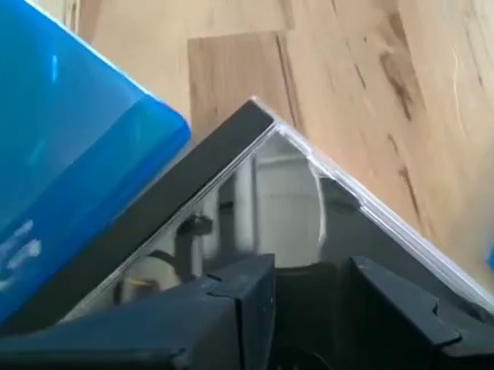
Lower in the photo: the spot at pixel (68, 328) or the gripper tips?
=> the spot at pixel (68, 328)
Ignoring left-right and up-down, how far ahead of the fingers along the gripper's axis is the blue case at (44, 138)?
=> 0.035 m
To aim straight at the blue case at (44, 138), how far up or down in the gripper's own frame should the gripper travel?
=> 0.032 m up
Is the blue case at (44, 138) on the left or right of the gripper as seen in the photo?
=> left
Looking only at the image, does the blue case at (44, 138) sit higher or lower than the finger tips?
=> higher
